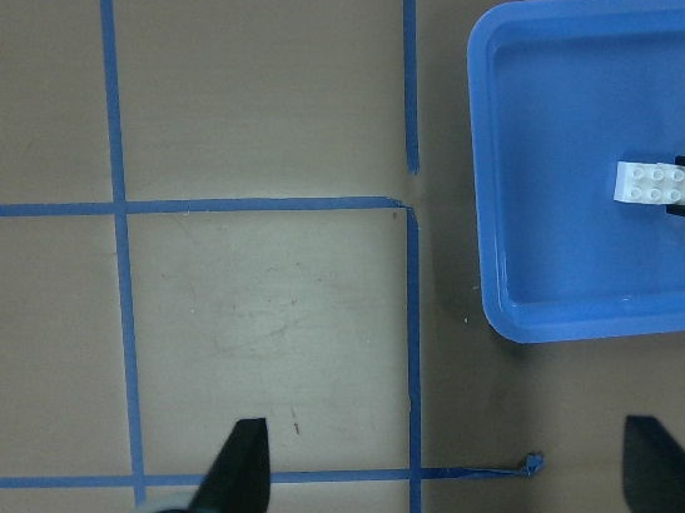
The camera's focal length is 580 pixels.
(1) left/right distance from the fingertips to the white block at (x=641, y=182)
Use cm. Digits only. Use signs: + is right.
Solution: 17.5
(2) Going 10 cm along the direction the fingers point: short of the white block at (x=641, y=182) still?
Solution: yes
